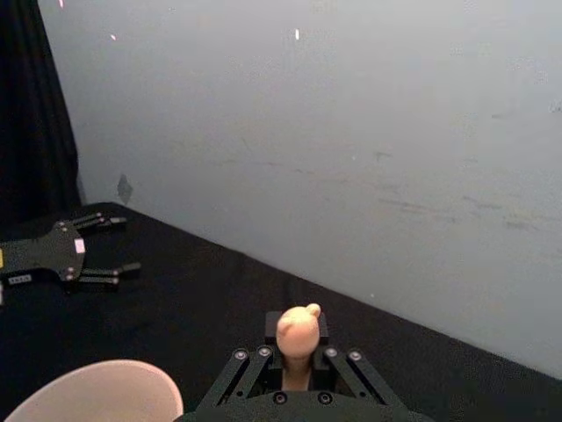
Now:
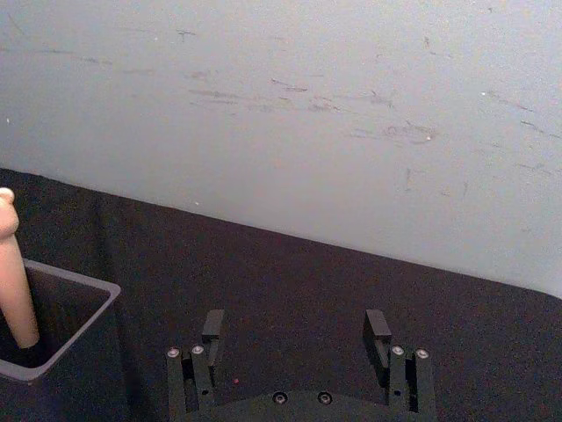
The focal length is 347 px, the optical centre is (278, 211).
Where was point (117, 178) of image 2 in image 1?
[303, 262]
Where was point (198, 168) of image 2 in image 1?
[379, 265]
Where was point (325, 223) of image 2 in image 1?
[514, 338]
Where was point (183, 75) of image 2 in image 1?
[374, 186]
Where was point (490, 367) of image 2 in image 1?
out of view
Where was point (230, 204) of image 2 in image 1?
[406, 301]
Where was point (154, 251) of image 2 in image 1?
[339, 341]
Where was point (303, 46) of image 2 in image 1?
[500, 168]
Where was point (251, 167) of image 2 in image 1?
[432, 271]
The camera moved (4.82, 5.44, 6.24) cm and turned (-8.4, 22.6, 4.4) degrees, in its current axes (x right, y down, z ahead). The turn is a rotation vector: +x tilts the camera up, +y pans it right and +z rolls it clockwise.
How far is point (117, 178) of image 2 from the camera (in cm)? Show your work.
Match in image 1: (303, 262)
Lens distortion: small
With the camera's turn undone = (303, 262) rotated by (8.4, -22.6, -4.4) degrees = (165, 215)
Shift in x = 165 − 117 = 48 px
Pixels from centre = 165 − 278 = -113 px
Depth = (focal length × move right − pixels from centre × move ahead) ÷ shift = (347 × 4.82 − (-113) × 6.24) ÷ 48 = (1672.54 − (-705.12)) ÷ 48 = 2377.66 ÷ 48 = 49.5 cm
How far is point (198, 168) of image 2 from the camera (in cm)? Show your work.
Match in image 1: (379, 265)
Lens distortion: small
With the camera's turn undone = (379, 265) rotated by (8.4, -22.6, -4.4) degrees = (241, 210)
Shift in x = 241 − 198 = 43 px
Pixels from centre = 241 − 278 = -37 px
Depth = (focal length × move right − pixels from centre × move ahead) ÷ shift = (347 × 4.82 − (-37) × 6.24) ÷ 43 = (1672.54 − (-230.88)) ÷ 43 = 1903.42 ÷ 43 = 44.3 cm
